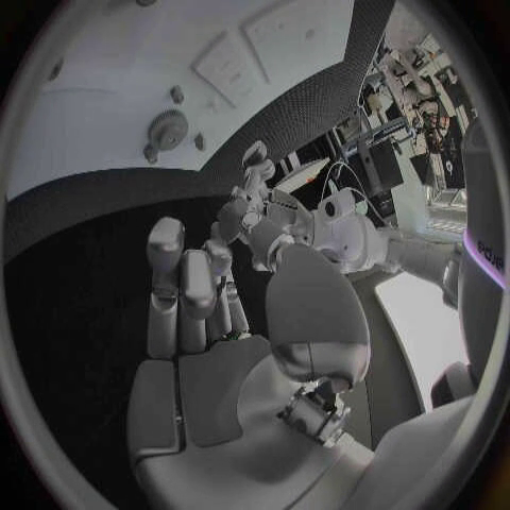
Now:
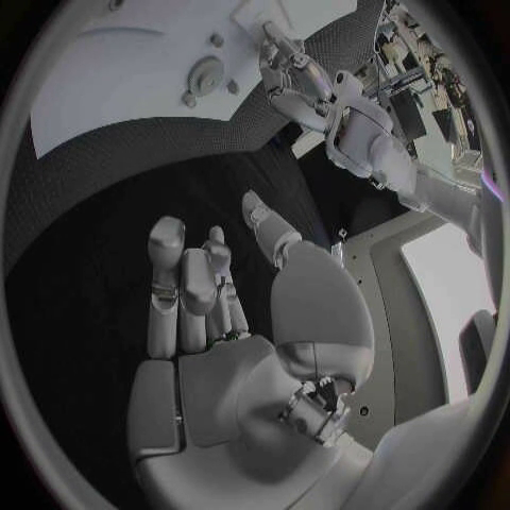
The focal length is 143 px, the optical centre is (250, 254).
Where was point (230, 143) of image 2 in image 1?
[200, 190]
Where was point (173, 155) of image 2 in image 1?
[138, 201]
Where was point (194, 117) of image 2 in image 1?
[158, 168]
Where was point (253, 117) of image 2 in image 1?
[224, 168]
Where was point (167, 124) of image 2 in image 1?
[129, 175]
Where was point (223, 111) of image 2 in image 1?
[190, 163]
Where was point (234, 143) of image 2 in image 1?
[205, 190]
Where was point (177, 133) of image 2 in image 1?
[141, 182]
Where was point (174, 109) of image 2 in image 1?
[135, 163]
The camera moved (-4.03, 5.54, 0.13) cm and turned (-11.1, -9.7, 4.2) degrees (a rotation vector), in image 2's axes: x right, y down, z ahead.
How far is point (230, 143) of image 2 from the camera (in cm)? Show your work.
Match in image 1: (200, 190)
Lens distortion: too large to triangulate
Depth ≈ 44.3 cm
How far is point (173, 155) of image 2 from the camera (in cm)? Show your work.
Match in image 1: (138, 201)
Lens distortion: too large to triangulate
Depth ≈ 28.6 cm
